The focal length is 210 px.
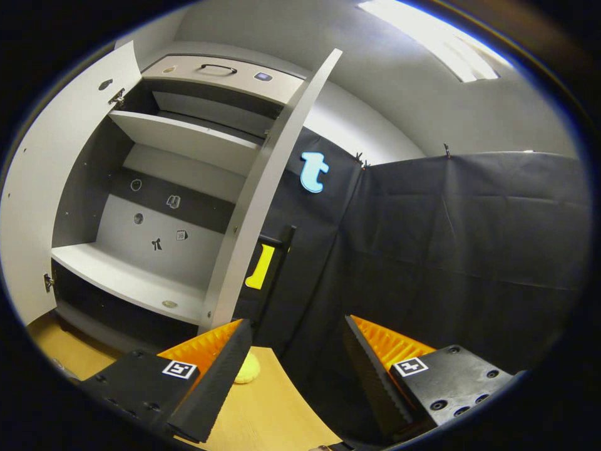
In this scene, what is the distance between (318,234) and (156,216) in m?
0.872

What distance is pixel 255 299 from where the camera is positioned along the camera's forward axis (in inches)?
39.52

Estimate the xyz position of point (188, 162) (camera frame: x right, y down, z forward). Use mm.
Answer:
(-393, -257, 599)

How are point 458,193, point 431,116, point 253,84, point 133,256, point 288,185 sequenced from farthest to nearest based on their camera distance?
point 431,116 → point 288,185 → point 458,193 → point 133,256 → point 253,84

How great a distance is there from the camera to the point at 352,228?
4.085 ft

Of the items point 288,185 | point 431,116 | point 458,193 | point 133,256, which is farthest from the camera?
point 431,116

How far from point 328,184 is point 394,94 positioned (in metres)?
1.444

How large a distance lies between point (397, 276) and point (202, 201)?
93.1cm

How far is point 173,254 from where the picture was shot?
1.939ft

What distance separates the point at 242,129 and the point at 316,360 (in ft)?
5.050

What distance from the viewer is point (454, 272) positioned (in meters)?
0.625

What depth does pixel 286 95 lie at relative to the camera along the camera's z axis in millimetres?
433

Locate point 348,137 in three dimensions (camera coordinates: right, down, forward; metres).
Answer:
(0.388, -0.799, 1.433)

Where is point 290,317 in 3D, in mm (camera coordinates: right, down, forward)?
(-59, 635, 1106)

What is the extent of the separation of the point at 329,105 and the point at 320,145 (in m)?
0.598

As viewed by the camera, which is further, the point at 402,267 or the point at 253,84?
the point at 402,267

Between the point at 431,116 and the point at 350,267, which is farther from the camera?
the point at 431,116

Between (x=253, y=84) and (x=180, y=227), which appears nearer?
(x=253, y=84)

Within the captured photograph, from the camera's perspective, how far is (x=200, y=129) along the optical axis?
0.370 metres

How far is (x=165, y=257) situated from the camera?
577 mm

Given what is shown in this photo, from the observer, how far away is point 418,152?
2.023 meters

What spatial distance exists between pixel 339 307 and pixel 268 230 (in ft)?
2.201

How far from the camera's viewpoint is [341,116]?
1447 mm
